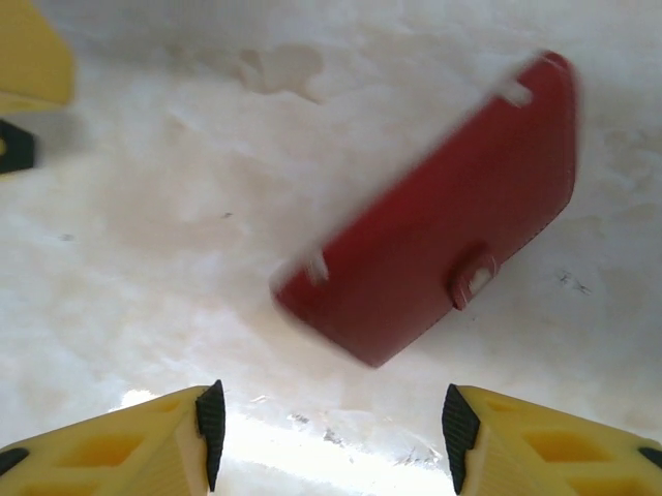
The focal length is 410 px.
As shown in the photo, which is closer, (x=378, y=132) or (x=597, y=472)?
(x=597, y=472)

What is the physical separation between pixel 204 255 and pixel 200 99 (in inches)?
2.88

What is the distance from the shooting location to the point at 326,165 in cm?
18.5

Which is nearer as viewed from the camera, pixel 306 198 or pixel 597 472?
pixel 597 472

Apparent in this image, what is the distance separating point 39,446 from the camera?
0.212 ft

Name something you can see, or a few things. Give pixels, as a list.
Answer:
- red snap wallet (445, 269)

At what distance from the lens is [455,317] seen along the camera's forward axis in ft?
0.585

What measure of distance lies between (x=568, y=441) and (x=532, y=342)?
0.117 metres

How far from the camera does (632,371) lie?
0.569 ft

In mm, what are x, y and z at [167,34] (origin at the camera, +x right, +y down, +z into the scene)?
(-78, -104, 192)

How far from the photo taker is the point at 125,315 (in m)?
0.186

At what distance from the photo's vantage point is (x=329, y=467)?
17.8 centimetres

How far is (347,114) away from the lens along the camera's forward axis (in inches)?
7.31

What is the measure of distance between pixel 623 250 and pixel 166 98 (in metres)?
0.218

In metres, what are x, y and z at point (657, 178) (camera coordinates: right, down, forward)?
(0.144, -0.033, 0.177)

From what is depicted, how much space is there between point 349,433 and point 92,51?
215 millimetres

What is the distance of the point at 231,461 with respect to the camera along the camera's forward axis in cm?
18.0
